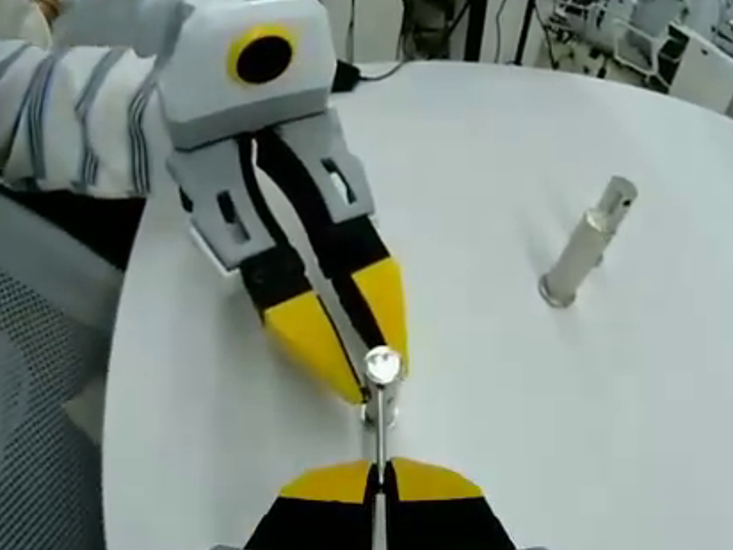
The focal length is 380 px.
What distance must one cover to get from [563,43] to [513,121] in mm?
2697

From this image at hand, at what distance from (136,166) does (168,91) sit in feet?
0.327

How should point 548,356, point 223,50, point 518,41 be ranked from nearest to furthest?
point 223,50 < point 548,356 < point 518,41

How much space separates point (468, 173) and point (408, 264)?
0.349 feet

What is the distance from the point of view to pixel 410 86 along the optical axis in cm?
37.4

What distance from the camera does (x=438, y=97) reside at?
0.360 m

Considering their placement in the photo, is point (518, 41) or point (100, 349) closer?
point (100, 349)

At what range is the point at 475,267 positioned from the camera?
22.6cm

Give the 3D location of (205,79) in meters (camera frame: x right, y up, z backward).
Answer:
(-0.059, 0.073, -0.117)

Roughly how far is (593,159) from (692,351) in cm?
20.5

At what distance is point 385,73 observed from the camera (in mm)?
392

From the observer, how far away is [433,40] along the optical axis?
2063 mm

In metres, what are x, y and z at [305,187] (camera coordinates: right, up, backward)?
(-0.028, 0.040, -0.166)

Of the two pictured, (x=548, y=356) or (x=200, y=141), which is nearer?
(x=200, y=141)

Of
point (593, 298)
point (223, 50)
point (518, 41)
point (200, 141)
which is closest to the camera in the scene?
point (223, 50)

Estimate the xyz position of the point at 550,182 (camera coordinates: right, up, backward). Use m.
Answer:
(0.151, 0.078, -0.279)

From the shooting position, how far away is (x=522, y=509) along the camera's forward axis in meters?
0.141

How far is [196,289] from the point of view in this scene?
8.55 inches

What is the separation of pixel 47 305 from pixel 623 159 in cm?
50.6

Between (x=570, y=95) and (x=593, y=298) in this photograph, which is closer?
(x=593, y=298)

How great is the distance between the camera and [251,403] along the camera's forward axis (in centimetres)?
17.5

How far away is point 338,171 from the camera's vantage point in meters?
0.167

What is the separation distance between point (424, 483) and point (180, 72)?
0.156 meters
